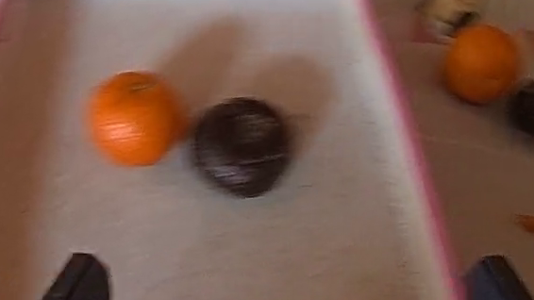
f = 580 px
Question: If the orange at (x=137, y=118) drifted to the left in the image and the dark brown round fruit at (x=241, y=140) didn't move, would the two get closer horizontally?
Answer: No.

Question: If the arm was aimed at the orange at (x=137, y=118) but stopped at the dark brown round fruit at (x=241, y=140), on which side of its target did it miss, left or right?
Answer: Right.

